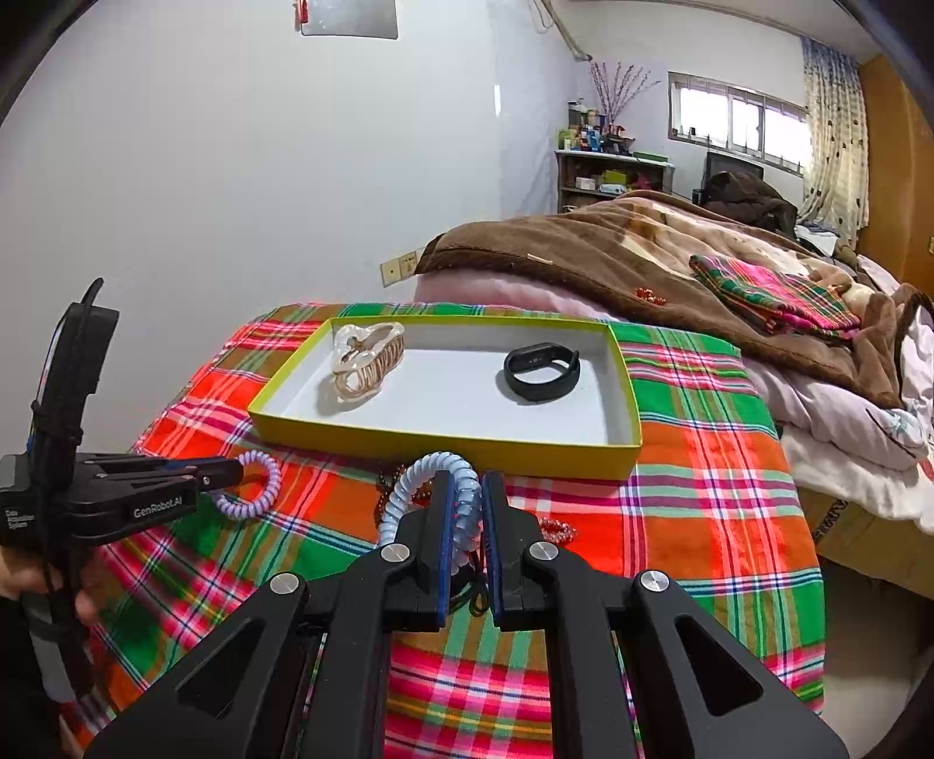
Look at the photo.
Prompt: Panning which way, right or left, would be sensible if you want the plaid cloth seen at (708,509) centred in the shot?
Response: Right.

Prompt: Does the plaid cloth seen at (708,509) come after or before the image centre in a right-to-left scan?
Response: Before.

